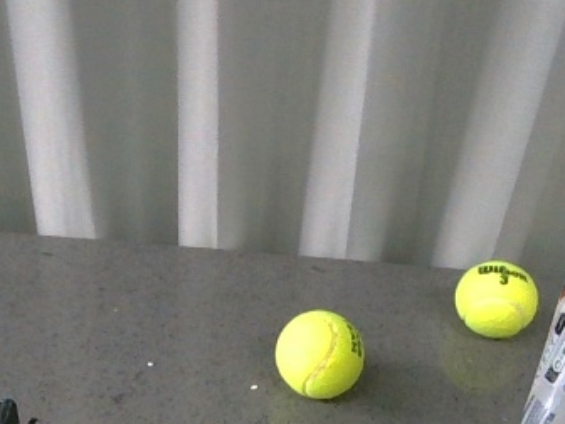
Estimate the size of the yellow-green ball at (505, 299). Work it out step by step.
Actual span ≈ 6.7 cm
Opposite edges: (456, 299), (537, 299)
Apparent span = 537 − 456 = 81 px
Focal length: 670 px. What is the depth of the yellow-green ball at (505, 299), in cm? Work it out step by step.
Depth = focal length × actual span ÷ apparent span = 670 × 6.7 ÷ 81 = 55.4 cm
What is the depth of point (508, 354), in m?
0.59
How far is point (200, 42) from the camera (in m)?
0.60
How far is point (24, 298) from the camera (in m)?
0.63
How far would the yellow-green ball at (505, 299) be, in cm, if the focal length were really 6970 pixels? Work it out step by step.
Depth = focal length × actual span ÷ apparent span = 6970 × 6.7 ÷ 81 = 576.5 cm
